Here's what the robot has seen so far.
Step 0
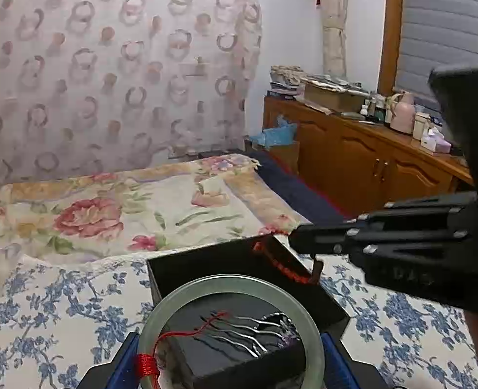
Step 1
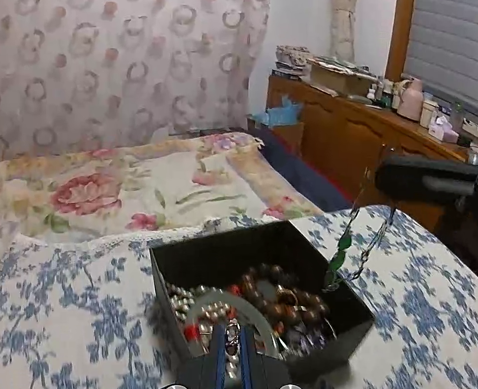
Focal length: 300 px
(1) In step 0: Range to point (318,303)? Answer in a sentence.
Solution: The camera is separated from point (318,303) by 0.24 metres.
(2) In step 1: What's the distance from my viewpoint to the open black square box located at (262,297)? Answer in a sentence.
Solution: The distance between the lens and the open black square box located at (262,297) is 0.24 metres.
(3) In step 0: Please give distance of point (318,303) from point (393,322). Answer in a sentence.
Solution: distance from point (318,303) to point (393,322) is roughly 0.11 metres
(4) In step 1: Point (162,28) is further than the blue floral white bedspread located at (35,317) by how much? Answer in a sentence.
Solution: Subtracting the depth of the blue floral white bedspread located at (35,317) from that of point (162,28) gives 1.49 metres.
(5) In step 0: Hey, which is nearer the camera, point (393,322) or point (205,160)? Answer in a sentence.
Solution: Comparing how far point (393,322) and point (205,160) are from the camera, the nearer is point (393,322).
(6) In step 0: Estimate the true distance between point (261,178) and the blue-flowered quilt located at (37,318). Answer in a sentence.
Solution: The vector from point (261,178) to the blue-flowered quilt located at (37,318) has a length of 1.13 metres.
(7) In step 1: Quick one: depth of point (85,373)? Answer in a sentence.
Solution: Point (85,373) sits 0.17 metres from the camera.
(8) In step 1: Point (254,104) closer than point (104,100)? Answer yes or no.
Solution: No.
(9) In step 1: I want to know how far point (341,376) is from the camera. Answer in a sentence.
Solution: Point (341,376) is at a depth of 0.20 metres.
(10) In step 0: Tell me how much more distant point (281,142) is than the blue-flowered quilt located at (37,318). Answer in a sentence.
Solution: The depth of point (281,142) exceeds that of the blue-flowered quilt located at (37,318) by 1.71 metres.
